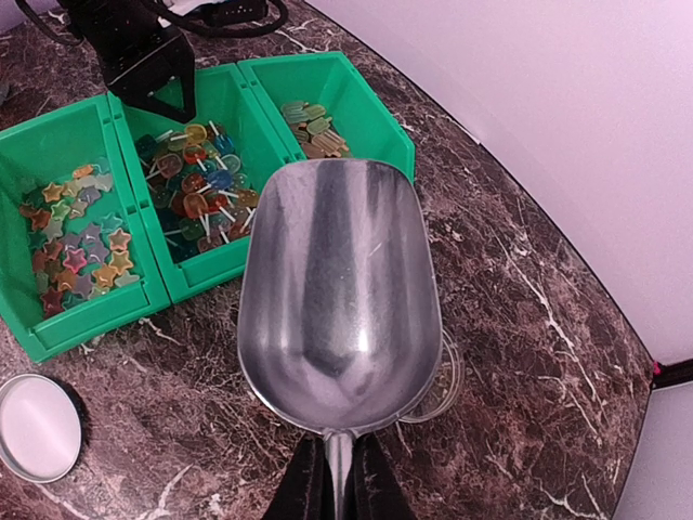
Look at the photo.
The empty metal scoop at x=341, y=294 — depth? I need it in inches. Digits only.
4.2
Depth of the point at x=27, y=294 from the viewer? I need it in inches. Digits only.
8.6
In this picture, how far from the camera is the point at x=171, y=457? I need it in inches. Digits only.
9.3
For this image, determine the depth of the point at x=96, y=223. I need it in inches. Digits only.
11.0
